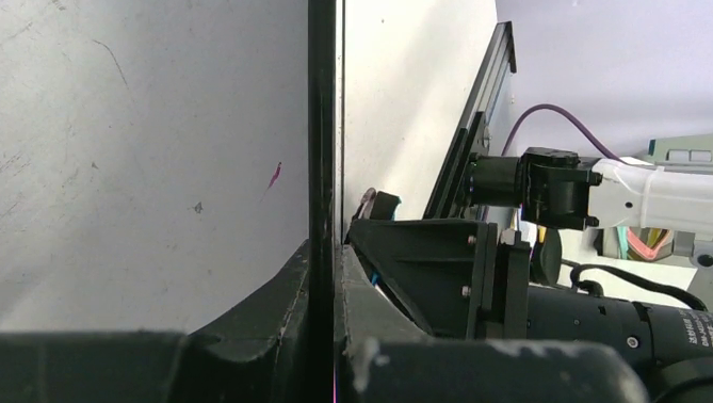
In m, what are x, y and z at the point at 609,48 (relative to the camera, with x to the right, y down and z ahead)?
(0.377, -0.228, 0.693)

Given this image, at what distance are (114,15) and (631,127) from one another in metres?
0.859

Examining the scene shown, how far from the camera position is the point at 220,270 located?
22.0 cm

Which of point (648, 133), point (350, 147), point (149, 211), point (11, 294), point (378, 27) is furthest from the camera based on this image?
point (648, 133)

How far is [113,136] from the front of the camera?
0.544ft

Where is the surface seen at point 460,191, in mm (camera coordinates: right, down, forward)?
(120, -12, 537)

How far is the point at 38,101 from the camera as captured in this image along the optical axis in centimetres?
14.2

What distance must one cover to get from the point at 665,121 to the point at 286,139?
76.9cm

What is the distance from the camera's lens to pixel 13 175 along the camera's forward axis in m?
0.138

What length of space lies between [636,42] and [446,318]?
2.074 ft

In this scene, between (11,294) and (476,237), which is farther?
(476,237)

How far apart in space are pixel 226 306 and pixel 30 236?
10.0 cm

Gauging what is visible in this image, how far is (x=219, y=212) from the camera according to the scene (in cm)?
21.6

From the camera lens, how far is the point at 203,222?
20.8 cm

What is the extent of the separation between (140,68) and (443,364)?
178mm

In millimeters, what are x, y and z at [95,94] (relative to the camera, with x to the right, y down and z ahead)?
(-92, -38, 159)

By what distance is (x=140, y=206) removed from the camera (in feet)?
0.585

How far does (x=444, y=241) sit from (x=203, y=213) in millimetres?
134

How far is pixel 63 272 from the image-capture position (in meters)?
0.153

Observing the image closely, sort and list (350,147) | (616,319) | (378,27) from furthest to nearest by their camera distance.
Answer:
(378,27), (350,147), (616,319)

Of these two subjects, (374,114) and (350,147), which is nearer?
(350,147)

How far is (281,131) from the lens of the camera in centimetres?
25.4

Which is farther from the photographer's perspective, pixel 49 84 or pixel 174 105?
pixel 174 105
